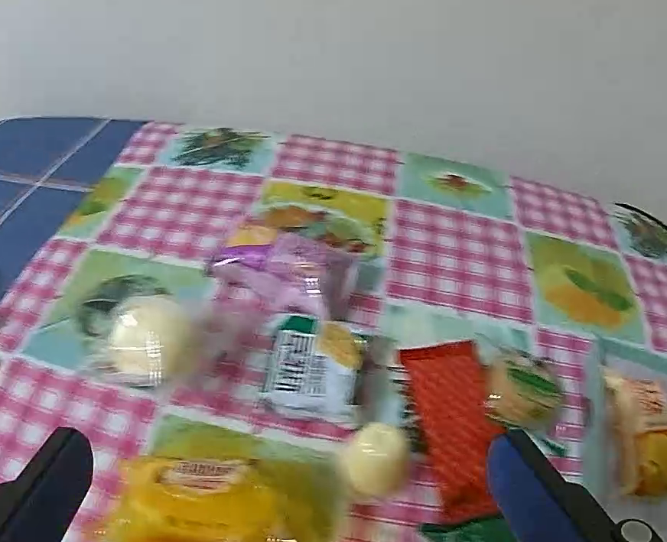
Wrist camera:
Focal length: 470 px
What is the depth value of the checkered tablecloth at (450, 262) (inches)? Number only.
14.8
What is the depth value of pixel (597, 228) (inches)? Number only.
17.4
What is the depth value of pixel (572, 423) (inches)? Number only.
10.9
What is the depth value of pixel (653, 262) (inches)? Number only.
16.4
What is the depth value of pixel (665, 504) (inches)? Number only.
9.0
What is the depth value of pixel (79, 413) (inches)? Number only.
9.6
